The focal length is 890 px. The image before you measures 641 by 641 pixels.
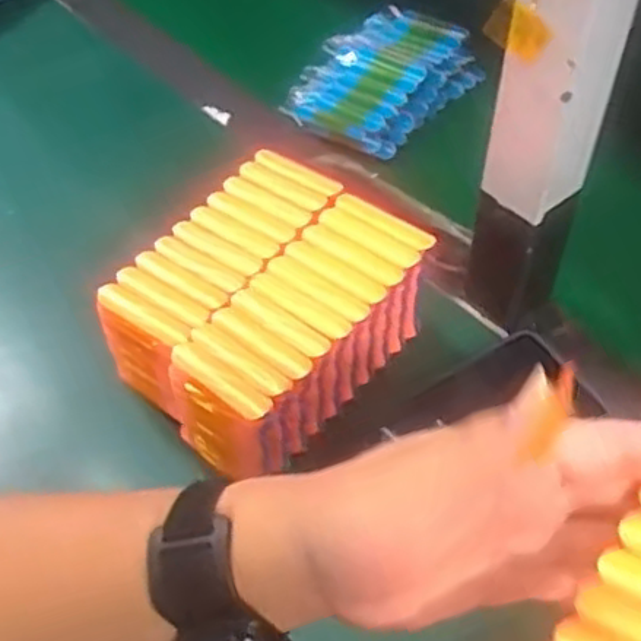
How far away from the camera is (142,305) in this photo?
48.4 centimetres

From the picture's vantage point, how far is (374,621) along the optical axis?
329mm

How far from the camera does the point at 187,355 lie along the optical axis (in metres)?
0.46

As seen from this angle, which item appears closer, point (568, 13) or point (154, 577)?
point (154, 577)

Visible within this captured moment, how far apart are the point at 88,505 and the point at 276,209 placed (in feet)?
0.74

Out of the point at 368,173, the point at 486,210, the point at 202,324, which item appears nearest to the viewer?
the point at 202,324

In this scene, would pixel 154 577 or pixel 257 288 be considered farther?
pixel 257 288

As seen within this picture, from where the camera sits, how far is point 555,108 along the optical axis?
1.453 feet

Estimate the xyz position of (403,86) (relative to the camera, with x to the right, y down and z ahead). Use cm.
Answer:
(6.4, -18.2, 69.2)

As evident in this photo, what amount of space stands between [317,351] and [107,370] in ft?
1.45

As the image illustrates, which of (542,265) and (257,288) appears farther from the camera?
(542,265)

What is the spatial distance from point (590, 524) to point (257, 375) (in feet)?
0.59

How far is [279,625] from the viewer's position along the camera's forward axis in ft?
1.11

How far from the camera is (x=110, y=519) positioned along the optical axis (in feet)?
1.21

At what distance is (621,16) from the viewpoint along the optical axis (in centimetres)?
41.4

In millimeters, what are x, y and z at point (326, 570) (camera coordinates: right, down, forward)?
(2, 85, 305)

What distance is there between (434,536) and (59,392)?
63.8cm

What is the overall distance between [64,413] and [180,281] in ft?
1.36

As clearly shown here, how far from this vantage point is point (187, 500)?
0.35m

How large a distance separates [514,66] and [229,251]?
0.18 metres

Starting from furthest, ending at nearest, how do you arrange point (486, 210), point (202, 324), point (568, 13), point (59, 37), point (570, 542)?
1. point (59, 37)
2. point (486, 210)
3. point (202, 324)
4. point (568, 13)
5. point (570, 542)

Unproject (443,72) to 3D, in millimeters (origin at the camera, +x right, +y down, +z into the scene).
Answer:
(98, -199, 715)

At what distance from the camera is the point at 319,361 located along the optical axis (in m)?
0.46
